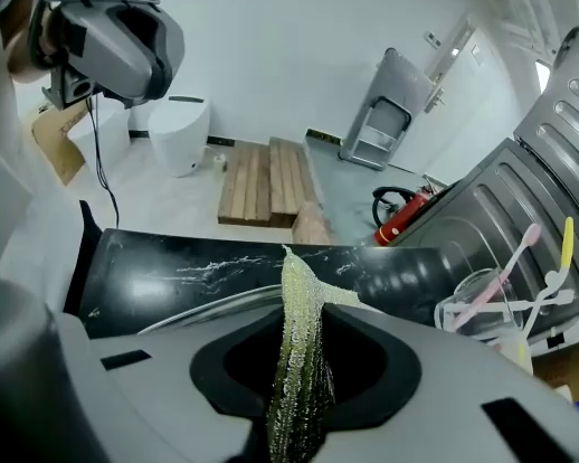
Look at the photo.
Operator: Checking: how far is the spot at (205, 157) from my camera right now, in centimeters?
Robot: 142 centimeters
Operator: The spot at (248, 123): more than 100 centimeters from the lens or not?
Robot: yes
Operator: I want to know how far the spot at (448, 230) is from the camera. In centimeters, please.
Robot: 42 centimeters
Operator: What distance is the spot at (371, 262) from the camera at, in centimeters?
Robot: 19 centimeters
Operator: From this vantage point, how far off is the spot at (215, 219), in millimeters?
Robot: 1139 millimeters
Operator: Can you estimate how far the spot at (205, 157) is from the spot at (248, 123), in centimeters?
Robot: 52 centimeters
